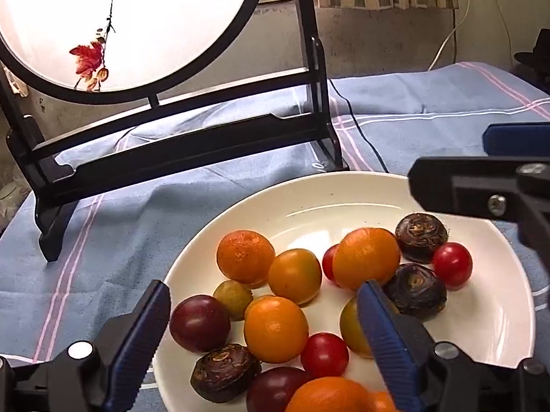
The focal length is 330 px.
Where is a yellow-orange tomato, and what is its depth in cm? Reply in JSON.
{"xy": [295, 277], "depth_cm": 20.9}
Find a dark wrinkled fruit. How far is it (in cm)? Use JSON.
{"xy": [221, 375], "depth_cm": 16.1}
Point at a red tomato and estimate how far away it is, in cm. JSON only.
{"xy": [325, 356], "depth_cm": 16.6}
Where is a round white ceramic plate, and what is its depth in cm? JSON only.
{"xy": [489, 318], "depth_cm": 16.9}
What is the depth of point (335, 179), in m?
0.286
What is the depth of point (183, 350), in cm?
19.2
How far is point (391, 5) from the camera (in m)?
0.696
